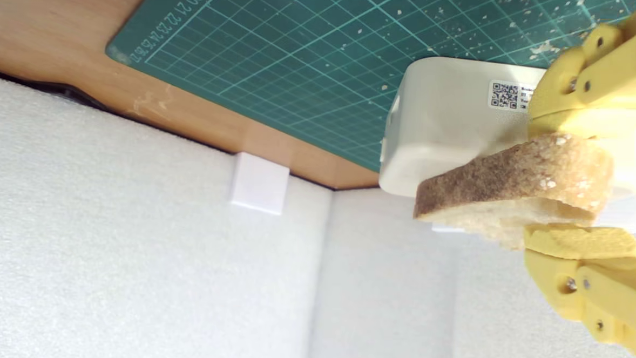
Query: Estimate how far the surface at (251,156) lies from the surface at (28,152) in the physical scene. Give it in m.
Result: The distance from the surface at (28,152) to the surface at (251,156) is 0.232 m.
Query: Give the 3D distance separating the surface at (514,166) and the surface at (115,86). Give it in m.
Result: From the surface at (514,166) to the surface at (115,86) it is 0.341 m.
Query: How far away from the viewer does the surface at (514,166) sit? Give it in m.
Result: From the viewpoint of this photo, the surface at (514,166) is 0.188 m away.
